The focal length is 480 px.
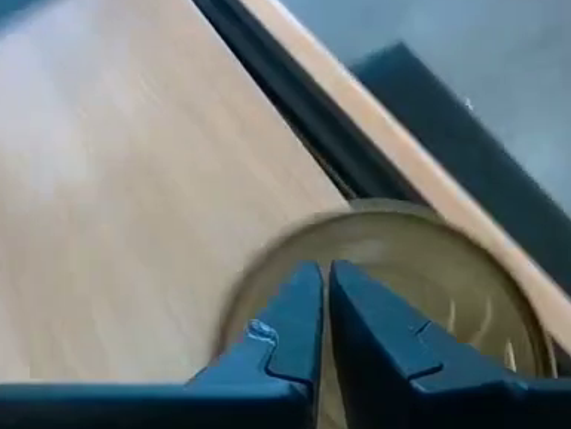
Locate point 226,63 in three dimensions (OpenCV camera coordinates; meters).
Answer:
(-0.027, -0.069, 0.220)

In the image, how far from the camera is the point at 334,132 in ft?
0.77

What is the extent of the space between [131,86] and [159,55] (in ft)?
0.07

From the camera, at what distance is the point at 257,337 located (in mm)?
70

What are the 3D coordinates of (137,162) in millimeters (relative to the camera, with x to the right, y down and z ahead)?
(-65, -23, 212)

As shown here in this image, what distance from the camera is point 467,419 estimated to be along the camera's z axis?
4.4 centimetres

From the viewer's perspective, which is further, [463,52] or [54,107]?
[463,52]

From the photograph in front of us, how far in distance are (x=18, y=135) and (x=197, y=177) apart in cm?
9.0

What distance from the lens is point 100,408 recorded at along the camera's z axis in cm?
3.4

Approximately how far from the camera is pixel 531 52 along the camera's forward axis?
43.87 inches

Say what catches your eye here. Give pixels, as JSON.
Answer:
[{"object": "gold lid", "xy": [439, 281]}]

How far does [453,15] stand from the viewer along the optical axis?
1156 mm

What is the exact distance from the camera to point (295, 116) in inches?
9.36

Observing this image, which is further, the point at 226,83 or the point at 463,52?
the point at 463,52

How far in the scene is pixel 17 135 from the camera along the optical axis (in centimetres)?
22.3

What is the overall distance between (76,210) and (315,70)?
133 millimetres

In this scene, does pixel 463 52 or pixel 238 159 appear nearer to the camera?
pixel 238 159

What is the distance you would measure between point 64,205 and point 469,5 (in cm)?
120.6
